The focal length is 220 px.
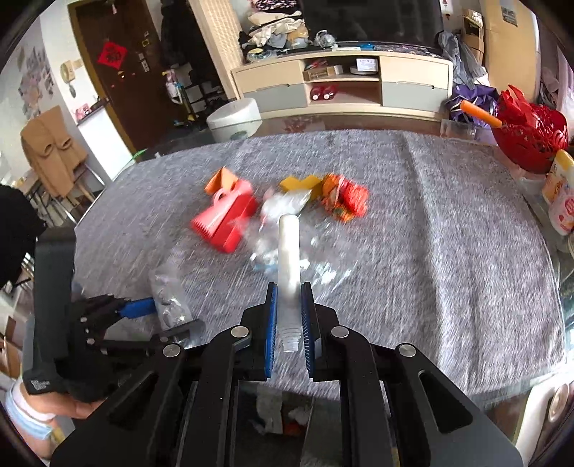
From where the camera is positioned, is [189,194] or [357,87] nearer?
[189,194]

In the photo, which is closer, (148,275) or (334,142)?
(148,275)

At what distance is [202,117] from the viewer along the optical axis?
1872 millimetres

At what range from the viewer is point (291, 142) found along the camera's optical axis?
37.7 centimetres

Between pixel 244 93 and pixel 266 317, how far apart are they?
1674 millimetres

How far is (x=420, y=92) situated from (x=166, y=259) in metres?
1.543

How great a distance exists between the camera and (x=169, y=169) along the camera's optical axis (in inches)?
17.38

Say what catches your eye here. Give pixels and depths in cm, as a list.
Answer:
- grey tablecloth [429,252]: 18.5 cm
- white plastic tube [288,252]: 12.8 cm
- cabinet [340,87]: 135.4 cm

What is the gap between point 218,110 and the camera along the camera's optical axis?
125.5 centimetres

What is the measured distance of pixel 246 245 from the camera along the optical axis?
0.808 feet

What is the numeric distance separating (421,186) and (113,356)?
349mm

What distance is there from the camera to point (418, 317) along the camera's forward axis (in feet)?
0.504

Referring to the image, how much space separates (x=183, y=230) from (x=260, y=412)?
42.8cm

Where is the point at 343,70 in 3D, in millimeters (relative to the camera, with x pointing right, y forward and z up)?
(396, 1183, 1148)

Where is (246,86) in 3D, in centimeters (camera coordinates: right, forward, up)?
(-28.3, 129.1, 106.4)

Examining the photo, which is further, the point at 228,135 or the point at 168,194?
the point at 228,135

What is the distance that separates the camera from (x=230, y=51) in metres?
1.156

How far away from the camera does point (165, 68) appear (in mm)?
1449
